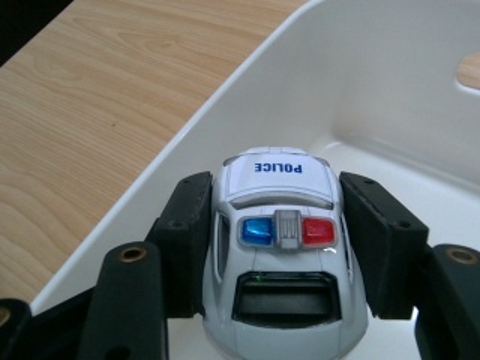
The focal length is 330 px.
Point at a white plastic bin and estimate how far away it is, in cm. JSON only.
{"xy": [345, 92], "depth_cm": 17.9}
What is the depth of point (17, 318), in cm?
5.4
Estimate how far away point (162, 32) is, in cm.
30.5
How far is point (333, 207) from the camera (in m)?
0.09
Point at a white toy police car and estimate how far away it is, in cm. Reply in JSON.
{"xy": [285, 305], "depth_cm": 7.4}
